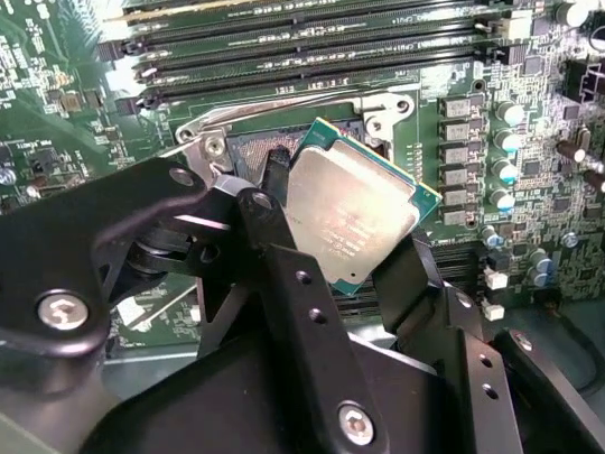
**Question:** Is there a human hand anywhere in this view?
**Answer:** No, there's no human hand.

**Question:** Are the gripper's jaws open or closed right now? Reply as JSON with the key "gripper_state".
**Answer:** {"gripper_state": "open"}

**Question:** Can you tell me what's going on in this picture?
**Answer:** A black robotic gripper is handling a silvery processor chip above the socket of a green circuit board with long memory slots.

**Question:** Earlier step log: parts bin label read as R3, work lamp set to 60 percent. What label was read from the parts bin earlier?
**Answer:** The parts bin label was read as R3.

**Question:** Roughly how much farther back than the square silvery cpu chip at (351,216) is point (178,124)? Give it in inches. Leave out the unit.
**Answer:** 1.9

